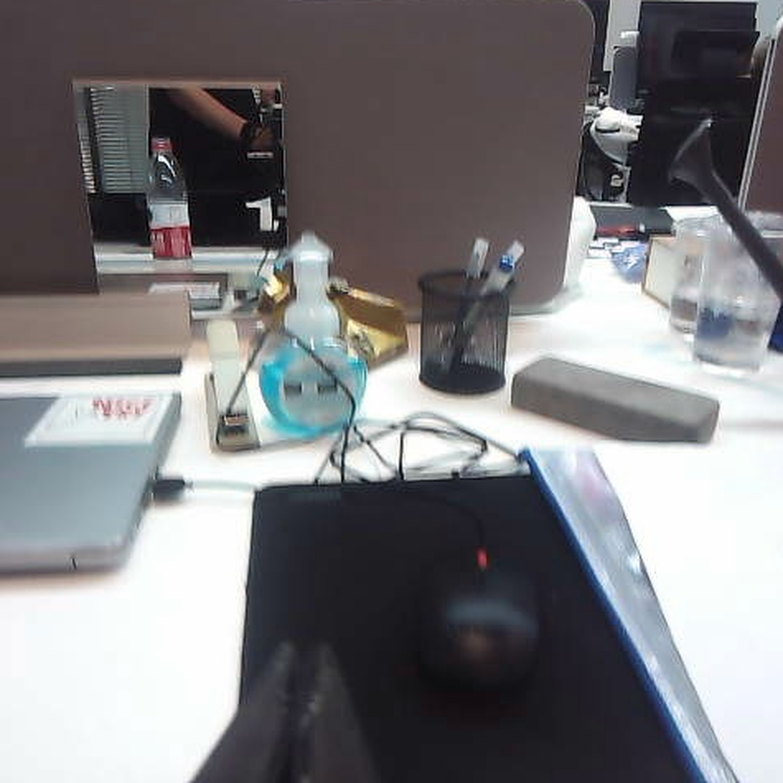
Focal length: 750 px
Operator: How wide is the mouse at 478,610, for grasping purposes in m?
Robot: 0.058 m.
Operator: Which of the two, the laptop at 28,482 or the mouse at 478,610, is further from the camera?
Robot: The laptop.
